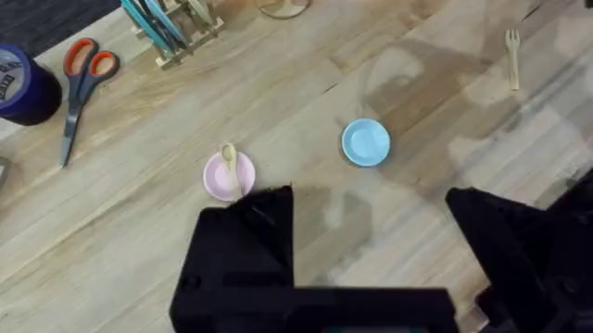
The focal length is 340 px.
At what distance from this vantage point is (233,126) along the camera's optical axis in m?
0.54

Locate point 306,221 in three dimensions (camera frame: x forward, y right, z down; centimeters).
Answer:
(53.0, 2.0, 8.1)

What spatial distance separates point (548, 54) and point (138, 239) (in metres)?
0.77

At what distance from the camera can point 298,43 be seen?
0.57m

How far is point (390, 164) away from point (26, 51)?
1.57 metres

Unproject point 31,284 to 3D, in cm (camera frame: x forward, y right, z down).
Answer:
(48.6, -37.8, 16.6)

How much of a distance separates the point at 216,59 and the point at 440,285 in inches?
20.22

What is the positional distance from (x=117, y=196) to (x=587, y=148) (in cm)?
78.8

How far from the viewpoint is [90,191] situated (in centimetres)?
51.2

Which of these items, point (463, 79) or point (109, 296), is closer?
point (109, 296)

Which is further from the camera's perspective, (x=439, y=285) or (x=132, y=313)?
(x=439, y=285)

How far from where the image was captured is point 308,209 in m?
0.53

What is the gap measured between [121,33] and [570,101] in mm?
780

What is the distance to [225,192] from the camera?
0.52 metres

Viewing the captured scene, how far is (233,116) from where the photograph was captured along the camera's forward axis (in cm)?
54.7

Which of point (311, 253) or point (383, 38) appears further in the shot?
point (383, 38)

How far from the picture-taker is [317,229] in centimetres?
53.0

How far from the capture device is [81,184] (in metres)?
0.51

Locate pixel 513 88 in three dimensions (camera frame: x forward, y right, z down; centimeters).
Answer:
(59.0, 38.5, -14.3)

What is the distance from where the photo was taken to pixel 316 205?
1.756ft

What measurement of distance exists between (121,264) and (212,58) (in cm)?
35.1
